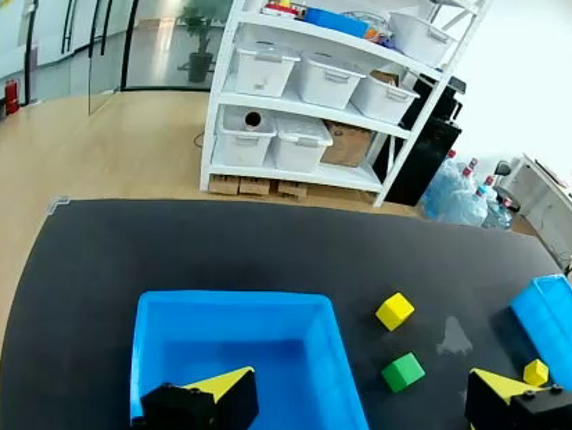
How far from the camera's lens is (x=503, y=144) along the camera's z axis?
7.304 feet

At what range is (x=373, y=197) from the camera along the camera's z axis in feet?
6.28

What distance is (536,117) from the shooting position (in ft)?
6.49

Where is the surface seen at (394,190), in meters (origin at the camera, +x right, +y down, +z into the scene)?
(0.714, -0.176, 1.866)

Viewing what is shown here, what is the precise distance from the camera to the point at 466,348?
310mm

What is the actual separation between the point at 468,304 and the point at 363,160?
160.5cm

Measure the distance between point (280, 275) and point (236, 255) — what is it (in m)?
0.06

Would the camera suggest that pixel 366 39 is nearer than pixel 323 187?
Yes

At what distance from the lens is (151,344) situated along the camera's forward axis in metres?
0.21

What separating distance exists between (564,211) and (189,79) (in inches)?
165.03

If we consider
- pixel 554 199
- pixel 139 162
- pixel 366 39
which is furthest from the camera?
pixel 554 199

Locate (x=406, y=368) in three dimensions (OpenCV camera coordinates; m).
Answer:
(0.120, 0.158, 0.252)

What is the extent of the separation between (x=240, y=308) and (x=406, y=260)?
0.967 feet

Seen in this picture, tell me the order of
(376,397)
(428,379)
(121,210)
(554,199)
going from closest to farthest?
1. (376,397)
2. (428,379)
3. (121,210)
4. (554,199)

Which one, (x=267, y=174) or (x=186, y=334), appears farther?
(x=267, y=174)

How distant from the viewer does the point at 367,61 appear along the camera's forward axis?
5.308 ft

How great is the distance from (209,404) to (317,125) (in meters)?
1.68

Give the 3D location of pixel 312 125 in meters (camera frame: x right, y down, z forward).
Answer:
(0.129, -0.511, 1.613)

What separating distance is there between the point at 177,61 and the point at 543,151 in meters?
3.96

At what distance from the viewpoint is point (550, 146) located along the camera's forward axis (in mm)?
2169

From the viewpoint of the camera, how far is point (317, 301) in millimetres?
248

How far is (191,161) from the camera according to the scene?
1.81 metres

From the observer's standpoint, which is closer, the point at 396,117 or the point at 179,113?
the point at 396,117
